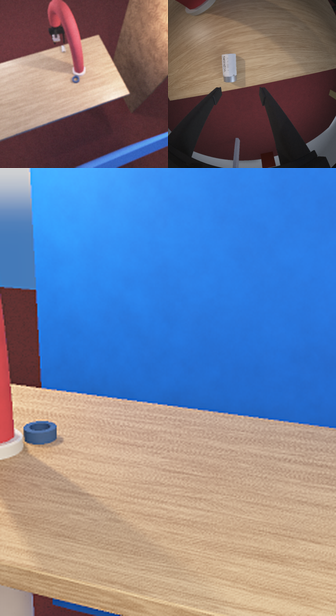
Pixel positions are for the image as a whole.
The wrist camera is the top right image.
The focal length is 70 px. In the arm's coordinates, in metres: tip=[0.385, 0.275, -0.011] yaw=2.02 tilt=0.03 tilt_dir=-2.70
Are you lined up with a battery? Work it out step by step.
Battery: pixel (229, 67)
Spot straight below the gripper: (241, 82)
Offset right in the image ≈ -0.018 m
Offset up in the image ≈ 0.033 m
Image right, in the arm's axes = (cos(yaw), sin(yaw)) = (cos(2.02), sin(2.02)) = (-0.434, 0.901)
Image up, in the arm's axes = (-sin(yaw), cos(yaw)) = (-0.901, -0.434)
Move = offset right × image right + offset up × image up = -0.018 × (-0.434, 0.901) + 0.033 × (-0.901, -0.434) = (-0.022, -0.031) m
Target = tip + move = (0.385, 0.275) + (-0.022, -0.031) = (0.363, 0.244) m
Distance to move = √((-0.022)² + (-0.031)²) = 0.038 m
Lined up (within 0.02 m)? 0.038 ≥ 0.02, so no
